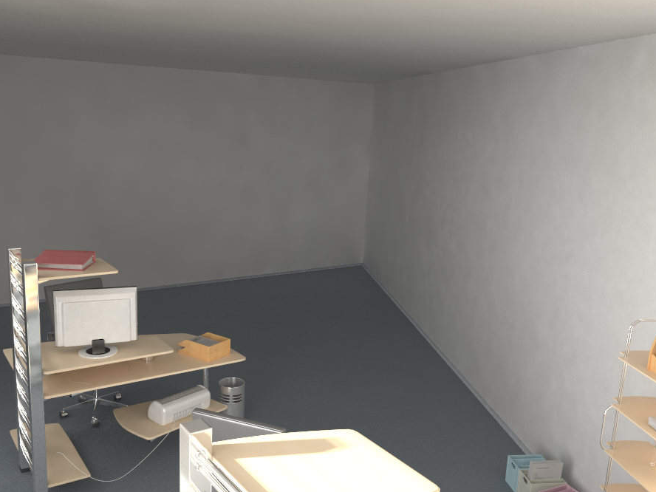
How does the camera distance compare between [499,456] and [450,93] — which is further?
[450,93]

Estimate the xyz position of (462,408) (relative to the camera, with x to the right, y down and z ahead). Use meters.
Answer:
(1.18, 1.43, 5.77)

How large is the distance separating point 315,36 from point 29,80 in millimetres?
4743

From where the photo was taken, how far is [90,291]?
419cm

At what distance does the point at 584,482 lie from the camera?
4.27 metres

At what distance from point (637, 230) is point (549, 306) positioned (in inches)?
45.0

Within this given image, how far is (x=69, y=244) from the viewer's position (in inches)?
327

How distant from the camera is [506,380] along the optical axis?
5.47 meters

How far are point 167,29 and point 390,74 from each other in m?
4.24

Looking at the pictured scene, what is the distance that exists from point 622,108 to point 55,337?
378cm

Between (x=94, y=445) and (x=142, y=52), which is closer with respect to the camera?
(x=94, y=445)

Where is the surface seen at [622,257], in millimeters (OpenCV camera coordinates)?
(1744, 69, 3931)

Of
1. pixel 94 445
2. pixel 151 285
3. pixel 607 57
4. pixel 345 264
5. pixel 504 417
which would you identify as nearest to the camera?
pixel 607 57

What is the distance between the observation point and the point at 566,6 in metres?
2.95

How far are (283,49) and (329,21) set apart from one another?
5.94 ft

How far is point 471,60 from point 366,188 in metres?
5.22

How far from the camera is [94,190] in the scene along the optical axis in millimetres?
8365

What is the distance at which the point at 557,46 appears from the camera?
4.46m

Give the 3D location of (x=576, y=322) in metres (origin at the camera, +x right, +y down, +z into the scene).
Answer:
(1.66, 0.51, 4.42)

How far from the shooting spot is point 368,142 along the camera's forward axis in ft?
35.4

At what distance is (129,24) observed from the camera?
4198 millimetres

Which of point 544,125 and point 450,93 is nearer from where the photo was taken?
point 544,125

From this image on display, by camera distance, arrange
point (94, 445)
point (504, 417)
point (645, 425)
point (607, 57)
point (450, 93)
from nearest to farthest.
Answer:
point (645, 425) → point (607, 57) → point (94, 445) → point (504, 417) → point (450, 93)
